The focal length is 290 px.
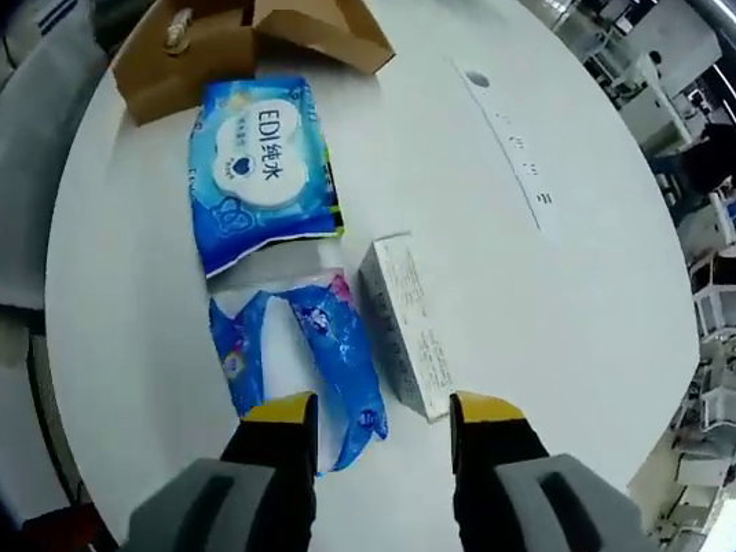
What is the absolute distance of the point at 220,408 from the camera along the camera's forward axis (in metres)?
0.186

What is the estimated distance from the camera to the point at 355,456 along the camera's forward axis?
5.84 inches

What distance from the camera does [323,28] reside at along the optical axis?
19.5 cm

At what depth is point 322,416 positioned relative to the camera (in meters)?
0.147

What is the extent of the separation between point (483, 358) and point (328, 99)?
307 mm

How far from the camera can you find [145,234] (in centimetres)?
20.3

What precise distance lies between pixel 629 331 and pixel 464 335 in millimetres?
300

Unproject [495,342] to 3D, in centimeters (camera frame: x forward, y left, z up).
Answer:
(24.2, -11.6, -6.1)

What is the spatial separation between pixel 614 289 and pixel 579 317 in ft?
0.342

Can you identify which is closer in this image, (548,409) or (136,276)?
(136,276)

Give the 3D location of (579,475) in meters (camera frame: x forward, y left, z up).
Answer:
(0.044, -0.051, -0.050)

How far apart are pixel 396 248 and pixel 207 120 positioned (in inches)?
8.05

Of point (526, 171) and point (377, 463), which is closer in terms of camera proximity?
point (377, 463)

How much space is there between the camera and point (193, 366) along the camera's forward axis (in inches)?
7.44

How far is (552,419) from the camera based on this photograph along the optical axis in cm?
23.3

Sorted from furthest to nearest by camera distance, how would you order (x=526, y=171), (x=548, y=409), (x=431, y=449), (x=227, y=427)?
(x=526, y=171)
(x=548, y=409)
(x=431, y=449)
(x=227, y=427)

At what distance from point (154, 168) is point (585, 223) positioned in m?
0.522

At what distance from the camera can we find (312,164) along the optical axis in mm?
206

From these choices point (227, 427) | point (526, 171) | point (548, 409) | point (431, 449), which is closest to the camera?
point (227, 427)

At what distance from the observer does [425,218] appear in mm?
258

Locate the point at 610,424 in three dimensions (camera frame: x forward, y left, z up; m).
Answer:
(0.245, -0.317, -0.203)

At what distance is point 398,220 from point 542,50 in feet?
2.306
